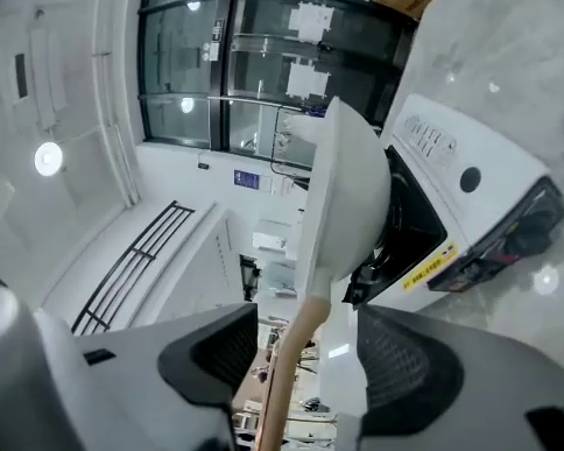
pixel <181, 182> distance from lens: 333 cm
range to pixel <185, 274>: 256 cm
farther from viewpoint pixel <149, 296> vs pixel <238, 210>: pixel <238, 210>
